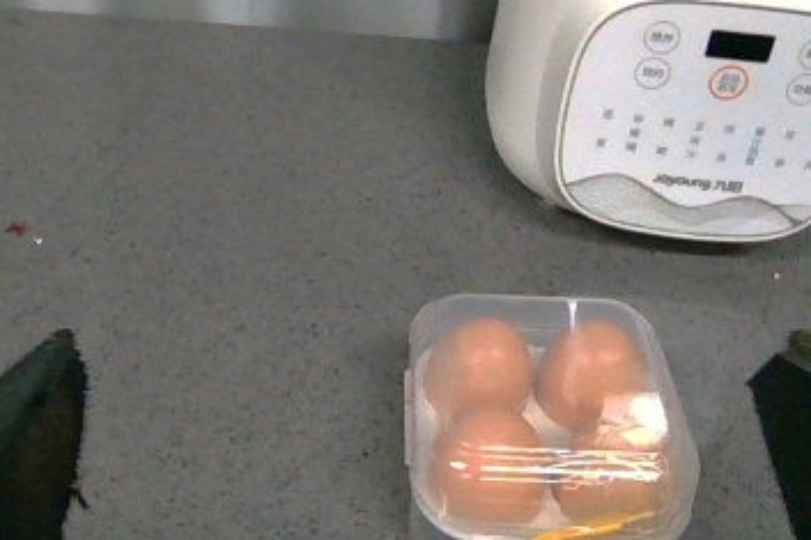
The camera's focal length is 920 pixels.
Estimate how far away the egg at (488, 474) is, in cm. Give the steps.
Physical size ≈ 3.9 cm
Endpoints: (481, 523), (500, 407)
Size in the image = √((500 - 481)² + (523 - 407)²) = 118 px
Depth = focal length · physical size / size in the image = 920 · 3.9 / 118 = 30.4 cm
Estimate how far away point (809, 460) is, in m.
0.090
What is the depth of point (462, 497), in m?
0.312
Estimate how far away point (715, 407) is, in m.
0.414
